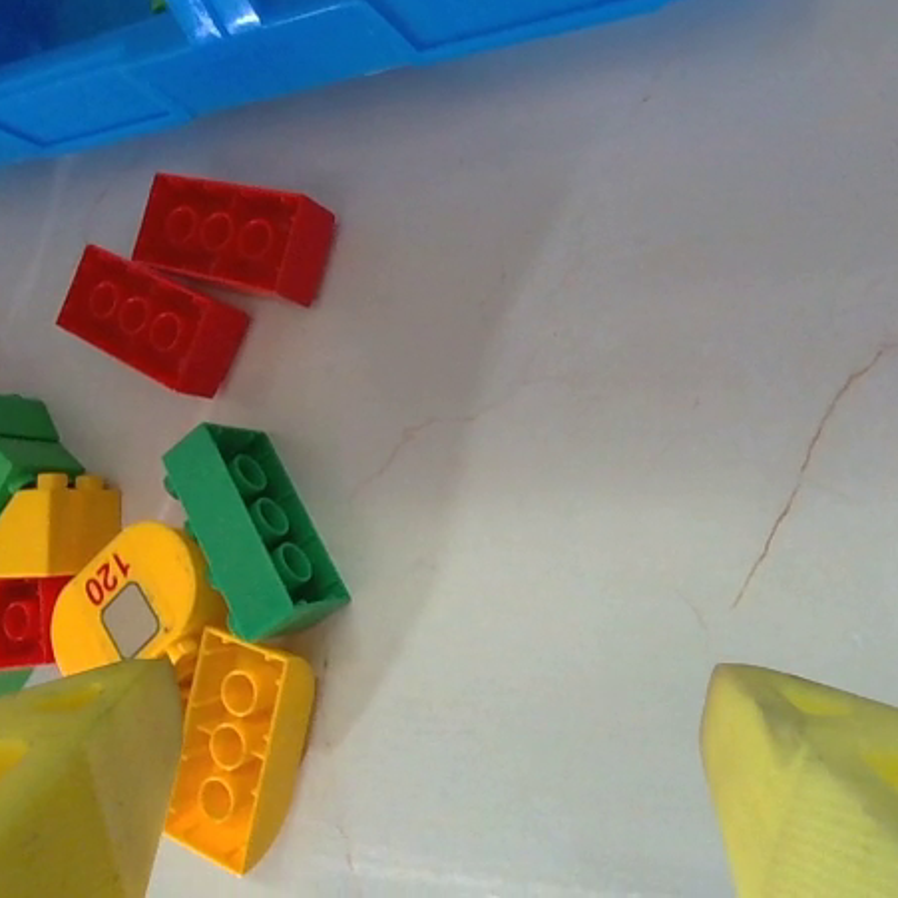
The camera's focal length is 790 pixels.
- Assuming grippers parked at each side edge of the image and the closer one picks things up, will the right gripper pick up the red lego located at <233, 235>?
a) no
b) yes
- a)
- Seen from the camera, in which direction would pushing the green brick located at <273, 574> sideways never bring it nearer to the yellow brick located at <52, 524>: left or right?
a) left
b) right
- b)
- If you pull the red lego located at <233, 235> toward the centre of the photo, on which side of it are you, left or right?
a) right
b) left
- a)
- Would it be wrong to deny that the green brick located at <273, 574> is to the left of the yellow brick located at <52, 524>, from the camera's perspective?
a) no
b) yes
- a)
